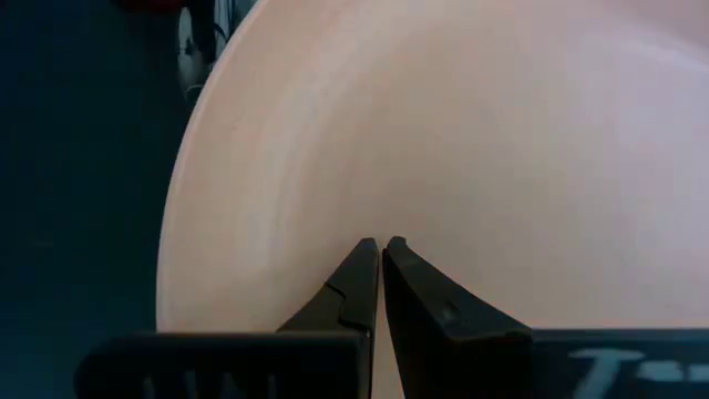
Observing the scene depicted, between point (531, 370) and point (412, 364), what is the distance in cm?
4.3

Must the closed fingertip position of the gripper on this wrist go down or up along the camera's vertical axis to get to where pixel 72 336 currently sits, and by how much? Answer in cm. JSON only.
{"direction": "down", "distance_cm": 2.7}

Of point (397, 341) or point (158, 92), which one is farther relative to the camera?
point (158, 92)

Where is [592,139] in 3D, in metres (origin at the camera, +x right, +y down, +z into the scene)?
(0.076, -0.019, 0.114)

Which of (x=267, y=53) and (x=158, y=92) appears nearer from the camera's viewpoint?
(x=267, y=53)

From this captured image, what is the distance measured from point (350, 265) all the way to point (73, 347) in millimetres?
103

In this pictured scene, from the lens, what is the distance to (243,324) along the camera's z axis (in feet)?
0.332

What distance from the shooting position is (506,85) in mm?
114

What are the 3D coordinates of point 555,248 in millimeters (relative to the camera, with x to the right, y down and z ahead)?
(63, 16, 111)

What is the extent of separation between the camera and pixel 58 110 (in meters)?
0.135

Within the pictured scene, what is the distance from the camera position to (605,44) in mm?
113

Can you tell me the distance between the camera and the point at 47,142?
0.435 feet

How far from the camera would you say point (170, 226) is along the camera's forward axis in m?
0.093

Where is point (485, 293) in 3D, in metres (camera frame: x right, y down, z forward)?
(0.041, 0.029, 0.110)

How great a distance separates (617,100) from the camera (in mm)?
114

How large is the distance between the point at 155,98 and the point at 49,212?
55 millimetres

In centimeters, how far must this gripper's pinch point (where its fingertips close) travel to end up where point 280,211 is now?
3.5

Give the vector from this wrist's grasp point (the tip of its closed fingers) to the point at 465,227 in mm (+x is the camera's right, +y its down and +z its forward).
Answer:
(25, -9, 3)

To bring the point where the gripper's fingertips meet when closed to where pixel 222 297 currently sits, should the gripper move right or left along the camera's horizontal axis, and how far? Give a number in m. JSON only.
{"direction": "left", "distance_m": 0.047}

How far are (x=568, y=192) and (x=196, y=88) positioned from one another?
0.434 feet

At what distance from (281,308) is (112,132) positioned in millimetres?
92

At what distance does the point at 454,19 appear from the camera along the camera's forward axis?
11.1cm

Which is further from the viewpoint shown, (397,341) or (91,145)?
(91,145)

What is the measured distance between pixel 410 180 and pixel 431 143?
1.3cm

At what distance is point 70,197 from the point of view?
0.128 metres
